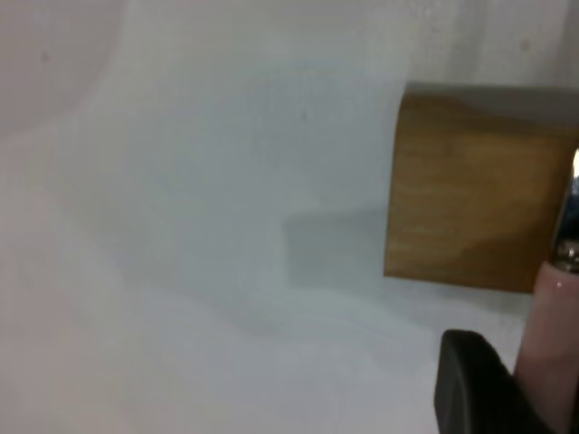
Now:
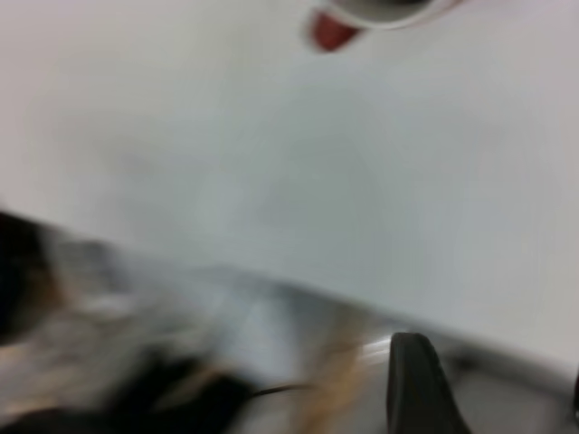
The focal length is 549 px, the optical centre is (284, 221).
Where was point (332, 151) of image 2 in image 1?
out of view
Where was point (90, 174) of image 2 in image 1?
out of view
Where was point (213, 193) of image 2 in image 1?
out of view
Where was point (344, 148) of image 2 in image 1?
out of view
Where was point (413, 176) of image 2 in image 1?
out of view
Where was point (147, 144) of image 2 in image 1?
out of view
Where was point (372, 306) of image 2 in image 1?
out of view
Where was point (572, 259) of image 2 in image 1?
out of view
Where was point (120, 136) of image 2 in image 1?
out of view
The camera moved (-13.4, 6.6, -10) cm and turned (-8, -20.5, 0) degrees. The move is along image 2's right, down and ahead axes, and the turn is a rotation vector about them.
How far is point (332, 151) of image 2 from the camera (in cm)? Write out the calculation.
Match in image 1: out of view, so can't triangulate
Depth: about 37.9 cm
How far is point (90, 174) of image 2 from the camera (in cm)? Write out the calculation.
Match in image 1: out of view, so can't triangulate
Depth: about 54.2 cm
